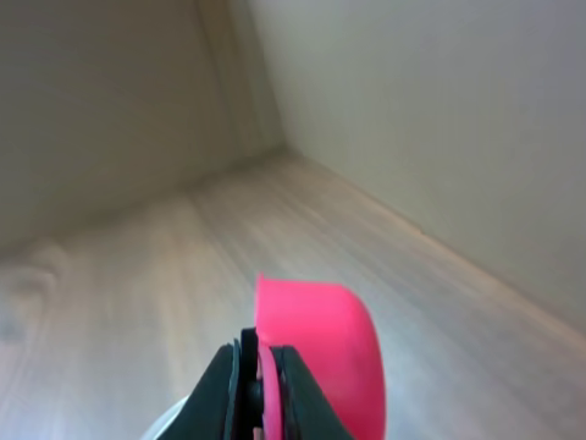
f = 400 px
how far away is pixel <143, 246> from the camera in this shot
No need to be exact.
=> 74 cm
Please estimate how far pixel <143, 246> lies from pixel <399, 275>. No need to be exact.
=> 48 cm
Let me check the distance from pixel <167, 26> to pixel <274, 160>. No need to be exact.
=> 36 cm
Compute the depth of pixel <167, 26> in camera coordinates. No need to be exact.
=> 79 cm
Which has more distance from the camera: pixel <399, 275> or pixel <274, 160>?
=> Pixel <274, 160>
Find the distance between pixel <204, 204> and the camera. No need to be exact.
=> 83 cm
How far away from the viewer does pixel <148, 391> sit? No need to be exact.
=> 44 cm
